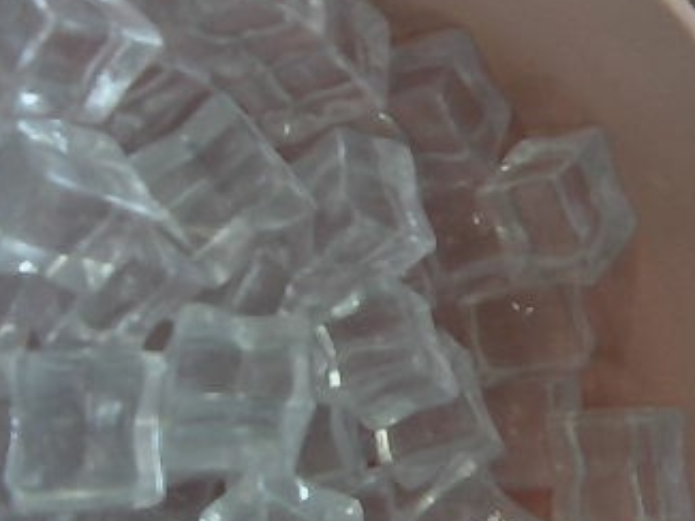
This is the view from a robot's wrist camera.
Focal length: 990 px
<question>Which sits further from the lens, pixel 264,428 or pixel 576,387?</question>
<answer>pixel 576,387</answer>
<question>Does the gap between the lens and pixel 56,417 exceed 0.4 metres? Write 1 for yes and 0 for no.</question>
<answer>0</answer>
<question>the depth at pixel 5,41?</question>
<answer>approx. 0.151 metres</answer>
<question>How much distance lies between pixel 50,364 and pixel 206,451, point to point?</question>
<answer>approx. 0.030 metres</answer>
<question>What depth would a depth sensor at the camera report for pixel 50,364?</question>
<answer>approx. 0.166 metres</answer>
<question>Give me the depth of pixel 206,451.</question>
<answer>approx. 0.172 metres</answer>
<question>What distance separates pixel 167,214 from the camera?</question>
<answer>approx. 0.174 metres</answer>
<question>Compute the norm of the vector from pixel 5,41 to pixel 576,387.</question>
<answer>approx. 0.133 metres</answer>
